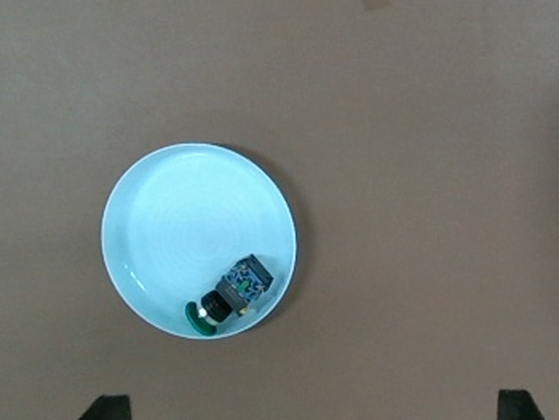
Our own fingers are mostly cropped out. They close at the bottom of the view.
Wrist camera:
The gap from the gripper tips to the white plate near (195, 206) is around 0.446 m.
